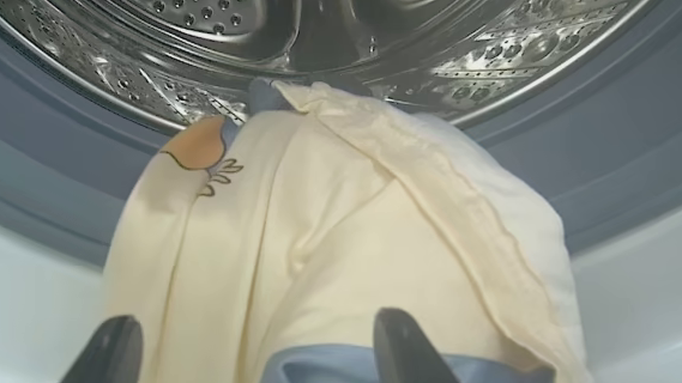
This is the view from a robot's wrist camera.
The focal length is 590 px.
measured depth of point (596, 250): 7.9 inches
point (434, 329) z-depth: 6.1 inches
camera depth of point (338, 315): 6.1 inches
